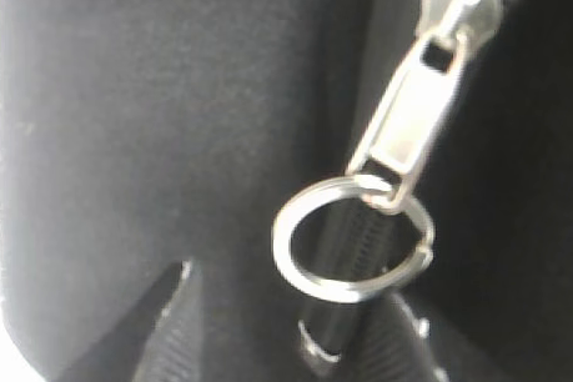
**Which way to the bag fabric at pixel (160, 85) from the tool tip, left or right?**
left

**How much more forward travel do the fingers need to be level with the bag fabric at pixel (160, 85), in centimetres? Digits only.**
1

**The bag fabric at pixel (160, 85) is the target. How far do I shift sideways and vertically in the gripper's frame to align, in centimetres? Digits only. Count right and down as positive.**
[-2, -4]

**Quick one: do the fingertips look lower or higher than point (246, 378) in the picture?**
higher

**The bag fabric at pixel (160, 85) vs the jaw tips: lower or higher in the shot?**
higher

